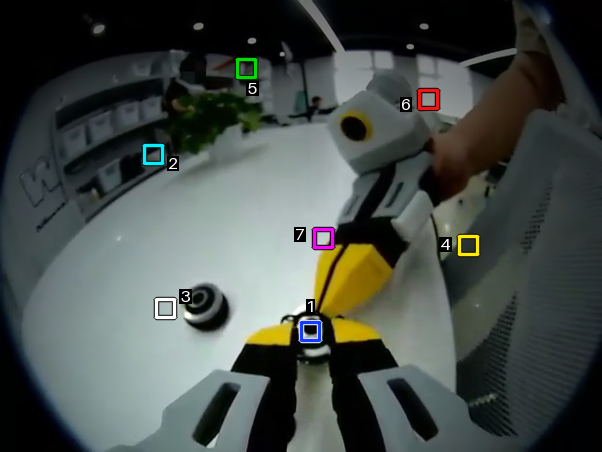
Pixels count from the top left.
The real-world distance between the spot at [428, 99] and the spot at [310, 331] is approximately 5379 millimetres.
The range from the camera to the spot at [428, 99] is 3357 millimetres.
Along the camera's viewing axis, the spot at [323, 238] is 226 millimetres out.
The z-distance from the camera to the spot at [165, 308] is 157 millimetres.
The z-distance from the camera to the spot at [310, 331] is 121 millimetres.
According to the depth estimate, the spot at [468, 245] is 146 millimetres from the camera.
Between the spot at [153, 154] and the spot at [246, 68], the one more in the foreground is the spot at [153, 154].
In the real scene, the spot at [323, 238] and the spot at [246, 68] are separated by 4077 millimetres, point to point.
